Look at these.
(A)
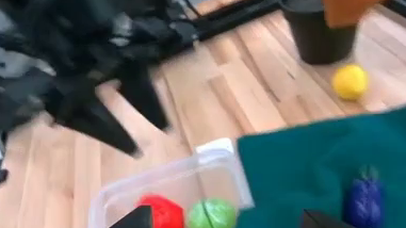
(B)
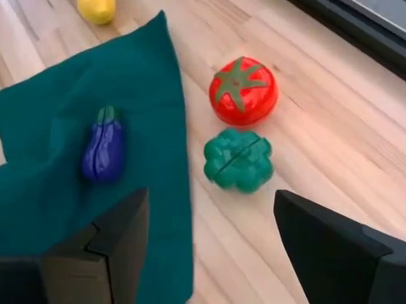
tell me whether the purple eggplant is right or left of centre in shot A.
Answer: Right
